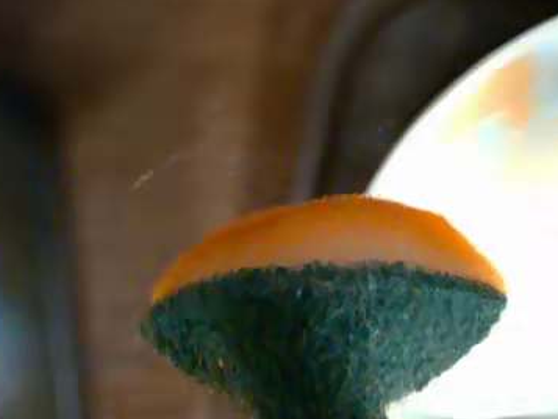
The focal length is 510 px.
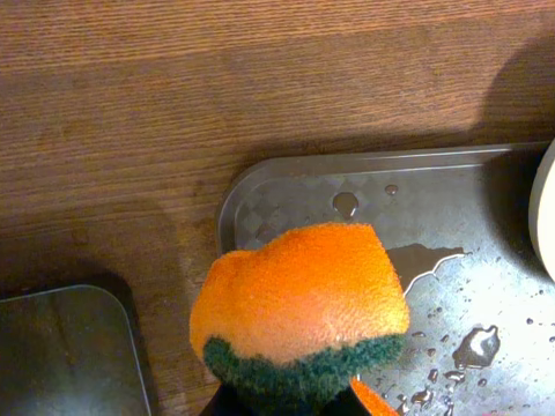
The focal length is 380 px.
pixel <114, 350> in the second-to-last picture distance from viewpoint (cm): 18.9
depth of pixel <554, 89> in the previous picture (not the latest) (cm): 16.0
